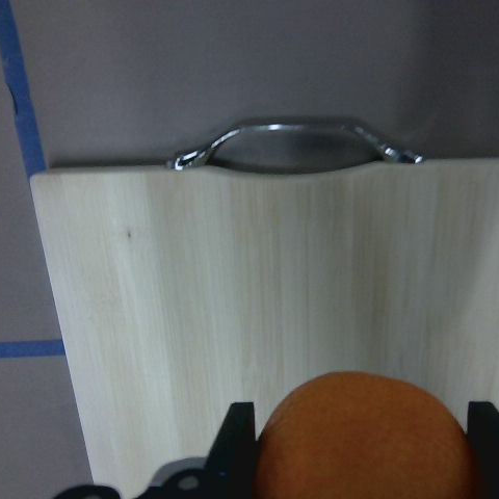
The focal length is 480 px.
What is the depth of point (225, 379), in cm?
29.4
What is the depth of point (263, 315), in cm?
28.0
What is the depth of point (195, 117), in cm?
25.7
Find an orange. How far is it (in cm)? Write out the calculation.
Location: (351, 436)
Edges: (261, 435), (464, 435)
Size in the image = 464 - 261 = 203 px
Real size: about 6.0 cm
Depth = focal length * real size / size in the image = 480 * 6.0 / 203 = 14.2 cm
